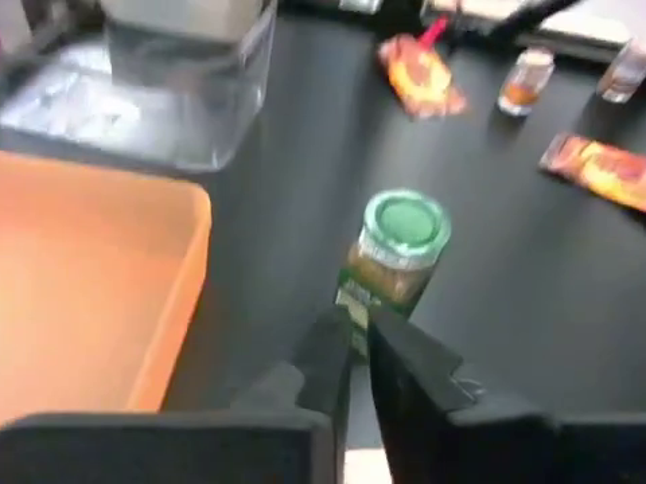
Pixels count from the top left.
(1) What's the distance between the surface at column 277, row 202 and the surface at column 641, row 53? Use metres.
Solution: 0.496 metres
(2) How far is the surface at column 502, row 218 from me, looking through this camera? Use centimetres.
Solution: 38.9 centimetres
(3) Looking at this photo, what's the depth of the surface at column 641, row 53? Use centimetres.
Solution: 53.1 centimetres
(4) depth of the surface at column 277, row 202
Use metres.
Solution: 0.369 metres
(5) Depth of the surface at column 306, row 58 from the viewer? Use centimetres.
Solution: 52.7 centimetres
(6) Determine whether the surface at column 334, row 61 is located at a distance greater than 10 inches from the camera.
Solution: yes
